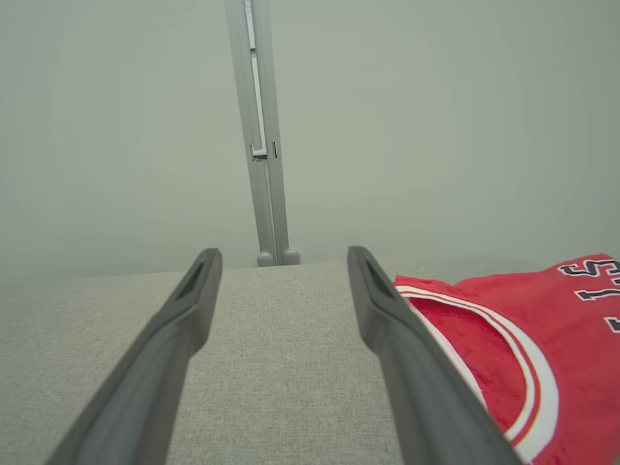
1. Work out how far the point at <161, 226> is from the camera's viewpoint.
approximately 29.0 inches
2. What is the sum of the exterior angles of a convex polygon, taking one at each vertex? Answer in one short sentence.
They always add up to 360 degrees.
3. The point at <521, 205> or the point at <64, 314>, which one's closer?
the point at <64, 314>
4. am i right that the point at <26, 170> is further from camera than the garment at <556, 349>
yes
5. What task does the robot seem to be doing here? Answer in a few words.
Probably handling or folding clothing
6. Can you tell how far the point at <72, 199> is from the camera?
approximately 27.5 inches
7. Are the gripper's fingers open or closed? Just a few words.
Open, spread apart
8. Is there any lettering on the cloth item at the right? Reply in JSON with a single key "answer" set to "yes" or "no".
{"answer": "yes"}
